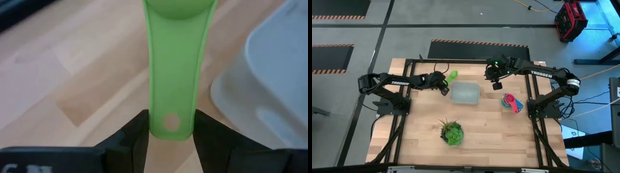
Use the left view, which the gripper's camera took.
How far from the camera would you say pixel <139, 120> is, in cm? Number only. 8.5
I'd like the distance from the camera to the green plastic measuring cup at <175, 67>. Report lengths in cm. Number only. 9.3
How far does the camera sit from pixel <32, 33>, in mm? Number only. 167
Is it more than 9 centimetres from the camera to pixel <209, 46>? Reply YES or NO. YES
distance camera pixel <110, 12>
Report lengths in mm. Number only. 188
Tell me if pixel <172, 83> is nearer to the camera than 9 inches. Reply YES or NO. YES
